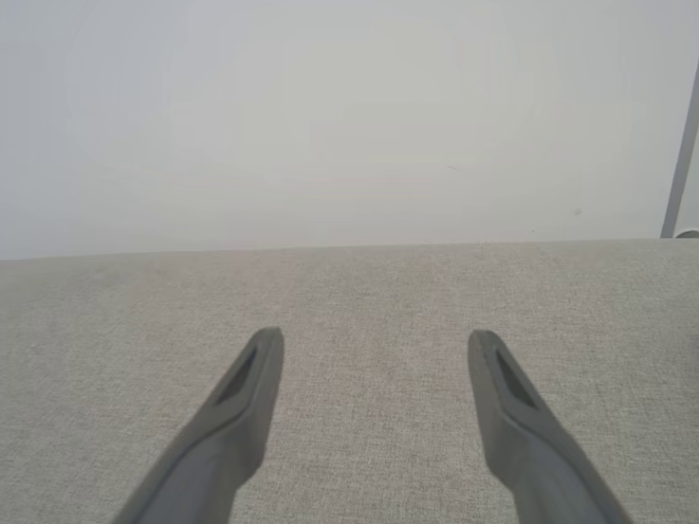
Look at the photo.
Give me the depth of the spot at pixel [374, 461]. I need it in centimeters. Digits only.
23
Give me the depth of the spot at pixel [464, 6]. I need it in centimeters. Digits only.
47
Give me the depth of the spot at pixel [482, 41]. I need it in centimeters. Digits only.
49
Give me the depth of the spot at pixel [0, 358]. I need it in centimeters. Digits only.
35
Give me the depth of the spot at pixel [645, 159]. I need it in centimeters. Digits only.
51
